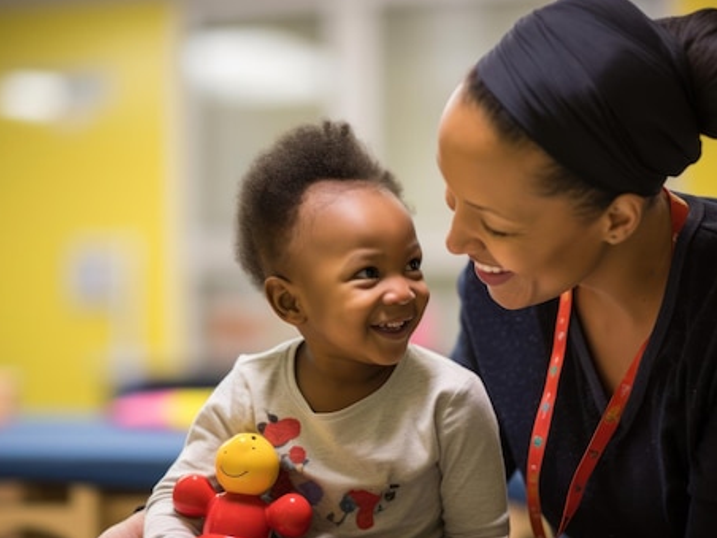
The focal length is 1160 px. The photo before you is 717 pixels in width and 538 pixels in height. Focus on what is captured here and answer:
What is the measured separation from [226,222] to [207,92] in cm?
61

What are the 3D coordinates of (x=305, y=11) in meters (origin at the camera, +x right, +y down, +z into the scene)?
(-0.24, -1.16, 5.21)

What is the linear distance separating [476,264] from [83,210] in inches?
172

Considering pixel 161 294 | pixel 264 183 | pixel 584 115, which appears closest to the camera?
pixel 584 115

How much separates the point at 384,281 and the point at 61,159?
445 cm

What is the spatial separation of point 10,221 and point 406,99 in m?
1.93

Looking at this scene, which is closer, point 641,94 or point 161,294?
point 641,94

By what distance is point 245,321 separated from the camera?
528 centimetres

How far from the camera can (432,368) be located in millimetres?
1192

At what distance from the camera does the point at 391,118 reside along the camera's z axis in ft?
16.9

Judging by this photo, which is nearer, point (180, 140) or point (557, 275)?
point (557, 275)

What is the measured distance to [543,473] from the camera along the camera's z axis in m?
1.27

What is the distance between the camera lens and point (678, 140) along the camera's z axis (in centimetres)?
102

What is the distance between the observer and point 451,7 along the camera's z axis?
201 inches

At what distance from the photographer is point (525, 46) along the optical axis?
1018 mm

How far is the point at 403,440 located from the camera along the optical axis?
1.14 metres

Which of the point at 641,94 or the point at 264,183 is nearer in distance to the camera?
the point at 641,94

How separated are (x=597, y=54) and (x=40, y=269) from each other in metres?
4.61

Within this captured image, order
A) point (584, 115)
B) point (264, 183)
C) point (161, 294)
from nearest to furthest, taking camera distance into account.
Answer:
1. point (584, 115)
2. point (264, 183)
3. point (161, 294)

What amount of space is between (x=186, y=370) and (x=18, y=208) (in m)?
1.29

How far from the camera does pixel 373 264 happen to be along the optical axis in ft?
3.74

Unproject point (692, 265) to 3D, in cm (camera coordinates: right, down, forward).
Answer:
(32, 0, 111)

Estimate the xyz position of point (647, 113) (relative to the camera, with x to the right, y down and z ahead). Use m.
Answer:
(0.25, -0.13, 1.00)
